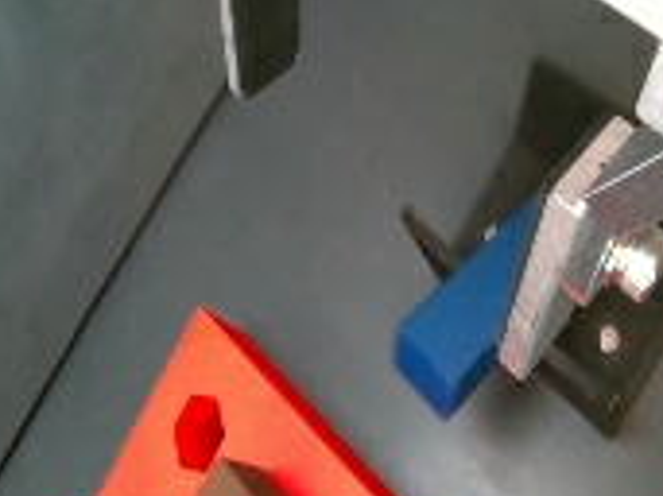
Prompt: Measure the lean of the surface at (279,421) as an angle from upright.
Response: 89 deg

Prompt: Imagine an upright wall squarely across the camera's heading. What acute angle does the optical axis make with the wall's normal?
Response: 58 deg

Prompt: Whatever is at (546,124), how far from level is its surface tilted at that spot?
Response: 50 deg

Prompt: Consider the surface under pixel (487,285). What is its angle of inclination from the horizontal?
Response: 36 deg

